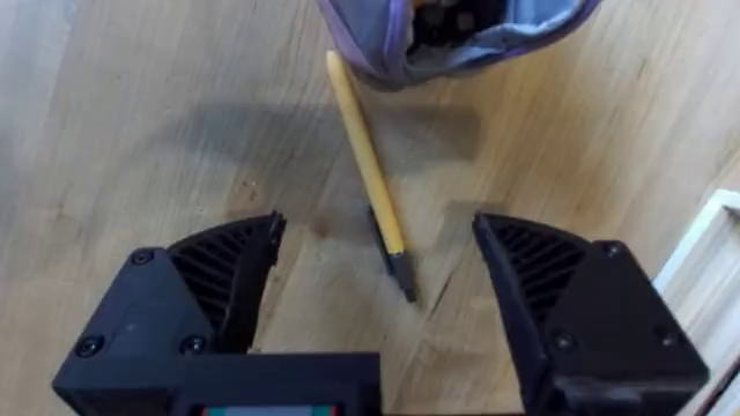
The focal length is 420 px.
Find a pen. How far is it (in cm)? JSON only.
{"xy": [369, 162], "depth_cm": 22.8}
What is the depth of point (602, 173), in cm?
25.6
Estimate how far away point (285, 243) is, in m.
0.23
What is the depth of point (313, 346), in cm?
25.1
